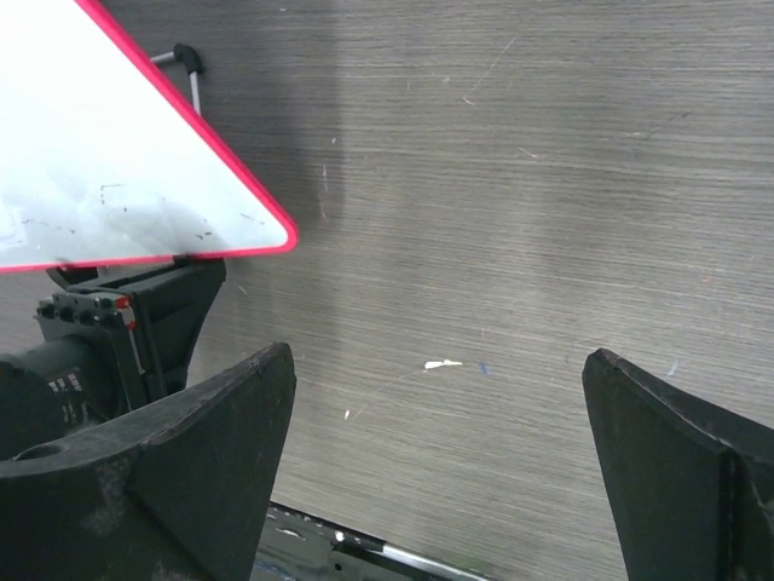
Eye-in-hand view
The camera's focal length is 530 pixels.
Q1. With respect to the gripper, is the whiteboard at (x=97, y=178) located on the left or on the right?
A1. Left, judging by the image.

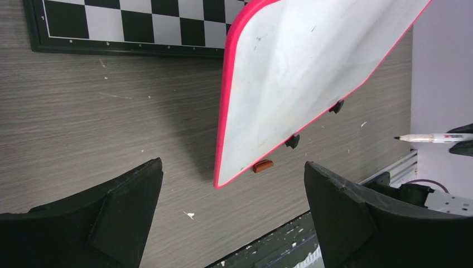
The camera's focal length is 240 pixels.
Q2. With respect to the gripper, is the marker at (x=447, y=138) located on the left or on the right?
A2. Right, judging by the image.

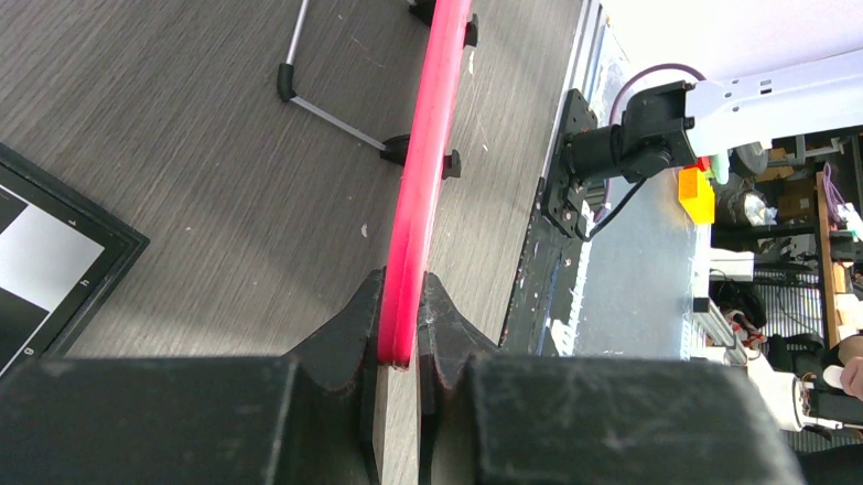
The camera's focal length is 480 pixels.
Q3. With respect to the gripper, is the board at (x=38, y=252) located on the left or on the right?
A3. Left, judging by the image.

